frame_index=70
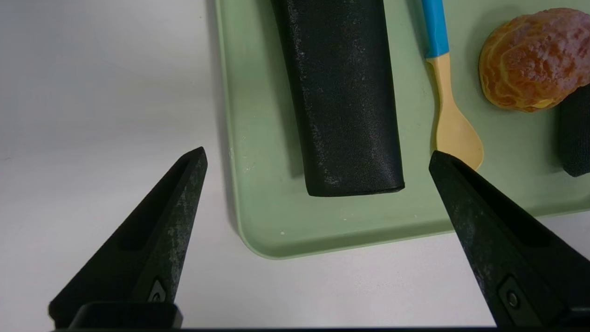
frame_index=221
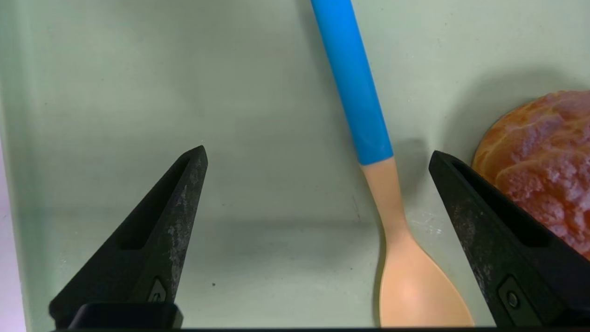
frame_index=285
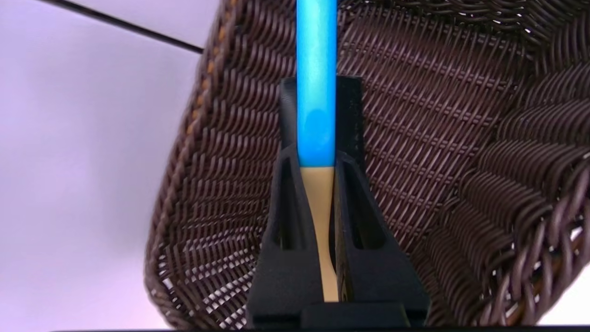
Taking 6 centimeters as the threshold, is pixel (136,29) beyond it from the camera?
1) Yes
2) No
1
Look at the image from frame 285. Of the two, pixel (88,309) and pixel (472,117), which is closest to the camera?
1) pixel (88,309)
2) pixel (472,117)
2
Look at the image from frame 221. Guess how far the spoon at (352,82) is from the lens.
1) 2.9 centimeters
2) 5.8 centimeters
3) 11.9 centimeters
3
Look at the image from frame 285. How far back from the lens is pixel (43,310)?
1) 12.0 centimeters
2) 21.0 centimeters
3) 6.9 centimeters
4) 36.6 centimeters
2
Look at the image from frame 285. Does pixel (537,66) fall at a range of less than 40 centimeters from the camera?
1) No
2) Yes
2
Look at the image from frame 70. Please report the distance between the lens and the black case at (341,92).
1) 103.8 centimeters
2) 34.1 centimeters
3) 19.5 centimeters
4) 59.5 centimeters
3
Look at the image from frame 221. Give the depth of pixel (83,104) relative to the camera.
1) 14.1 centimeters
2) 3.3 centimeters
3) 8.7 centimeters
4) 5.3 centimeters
1
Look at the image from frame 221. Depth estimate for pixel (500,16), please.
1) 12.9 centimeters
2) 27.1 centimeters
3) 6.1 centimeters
1
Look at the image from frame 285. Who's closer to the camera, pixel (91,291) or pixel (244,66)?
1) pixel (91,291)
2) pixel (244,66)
2
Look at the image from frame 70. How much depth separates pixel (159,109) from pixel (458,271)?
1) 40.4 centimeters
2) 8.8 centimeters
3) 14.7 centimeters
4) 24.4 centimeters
2
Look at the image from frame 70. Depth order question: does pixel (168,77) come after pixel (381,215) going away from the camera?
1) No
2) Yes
1
